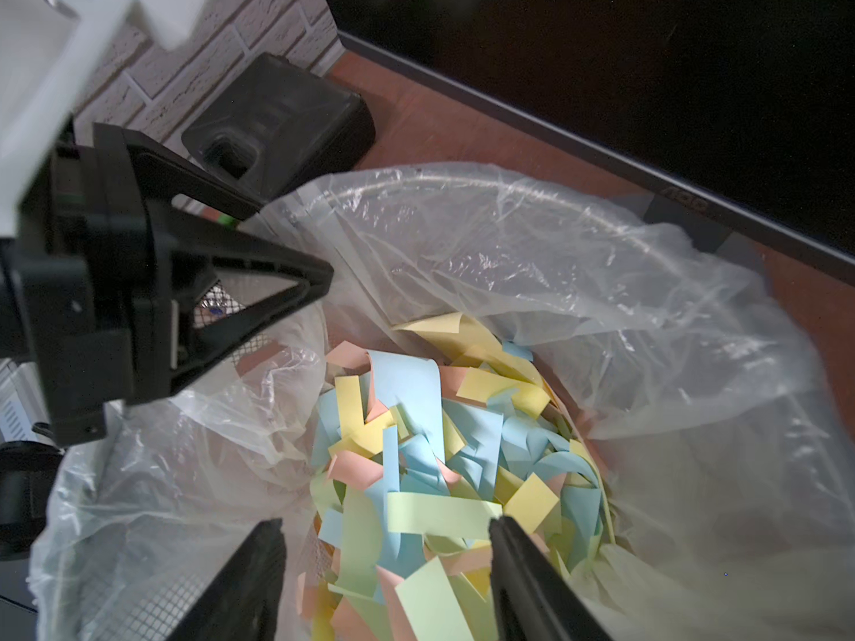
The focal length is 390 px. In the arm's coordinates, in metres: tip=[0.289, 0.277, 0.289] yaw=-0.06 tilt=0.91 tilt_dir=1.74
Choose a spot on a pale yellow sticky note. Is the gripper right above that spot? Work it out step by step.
Pale yellow sticky note: pixel (484, 384)
Spot straight below the gripper: (454, 523)
Offset right in the image ≈ 0.022 m
Offset up in the image ≈ 0.072 m
Image right, in the arm's axes = (cos(yaw), sin(yaw)) = (cos(-0.06), sin(-0.06)) = (0.998, -0.060)
Image up, in the arm's axes = (-sin(yaw), cos(yaw)) = (0.060, 0.998)
Move = offset right × image right + offset up × image up = 0.022 × (0.998, -0.060) + 0.072 × (0.060, 0.998) = (0.026, 0.071) m
New position = tip + move = (0.289, 0.277) + (0.026, 0.071) = (0.315, 0.348) m
Distance to move = √(0.026² + 0.071²) = 0.076 m
Lined up (within 0.02 m)? 0.076 ≥ 0.02, so no
